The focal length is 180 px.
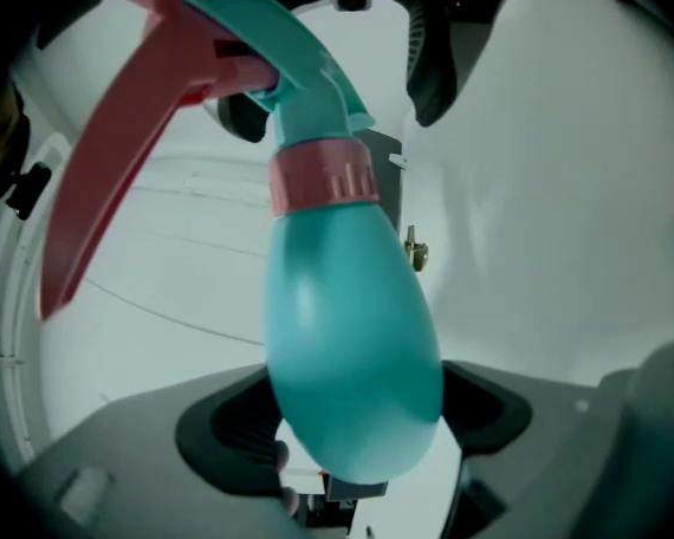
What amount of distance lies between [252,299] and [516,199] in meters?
0.680

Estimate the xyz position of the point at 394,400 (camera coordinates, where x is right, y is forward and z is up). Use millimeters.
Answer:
(22, 58, -52)

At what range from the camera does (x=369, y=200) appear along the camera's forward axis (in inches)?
2.82

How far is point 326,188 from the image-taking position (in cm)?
6.5

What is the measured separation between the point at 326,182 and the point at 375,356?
67 millimetres

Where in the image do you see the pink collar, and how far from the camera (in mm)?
(321, 176), 64 mm

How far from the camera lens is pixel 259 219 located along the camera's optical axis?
26.13 inches

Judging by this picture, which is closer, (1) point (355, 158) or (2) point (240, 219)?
(1) point (355, 158)

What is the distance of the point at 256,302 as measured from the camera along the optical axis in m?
0.580

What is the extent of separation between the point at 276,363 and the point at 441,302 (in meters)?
0.242

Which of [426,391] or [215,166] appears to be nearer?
[426,391]

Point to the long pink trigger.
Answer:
(107,174)

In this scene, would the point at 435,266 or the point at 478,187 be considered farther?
the point at 435,266

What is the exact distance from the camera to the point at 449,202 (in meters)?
0.249

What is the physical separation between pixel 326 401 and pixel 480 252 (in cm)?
22.4

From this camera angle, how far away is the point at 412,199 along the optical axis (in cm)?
39.5

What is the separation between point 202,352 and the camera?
497mm

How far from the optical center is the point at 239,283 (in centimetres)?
58.8

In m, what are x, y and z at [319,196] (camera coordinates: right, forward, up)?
(-0.007, 0.066, 0.028)
